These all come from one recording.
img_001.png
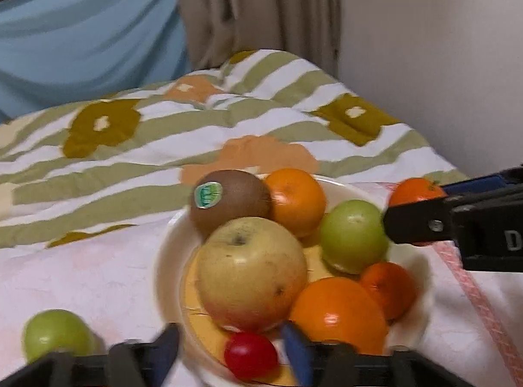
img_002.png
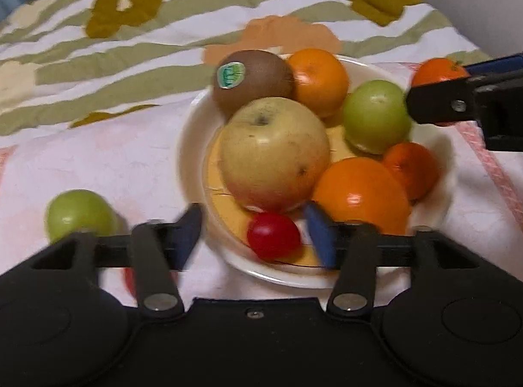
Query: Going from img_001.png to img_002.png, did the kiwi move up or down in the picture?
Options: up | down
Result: up
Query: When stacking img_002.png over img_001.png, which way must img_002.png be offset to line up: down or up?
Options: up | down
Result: down
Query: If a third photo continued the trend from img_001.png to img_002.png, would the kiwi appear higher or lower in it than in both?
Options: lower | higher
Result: higher
